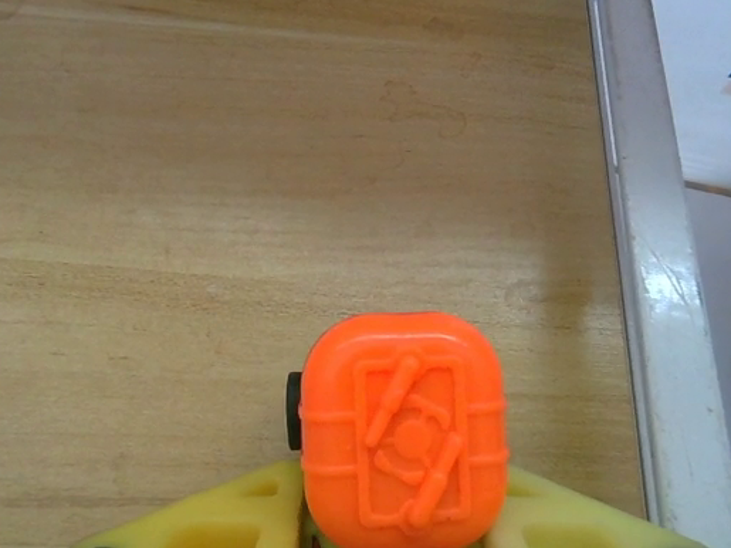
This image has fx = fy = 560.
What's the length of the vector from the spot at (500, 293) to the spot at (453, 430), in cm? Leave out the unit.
6.0
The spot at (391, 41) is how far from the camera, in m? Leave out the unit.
0.147
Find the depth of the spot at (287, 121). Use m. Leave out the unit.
0.135
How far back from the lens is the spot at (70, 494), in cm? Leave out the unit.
9.8
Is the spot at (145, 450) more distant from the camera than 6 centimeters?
Yes
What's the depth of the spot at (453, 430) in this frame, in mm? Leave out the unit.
63
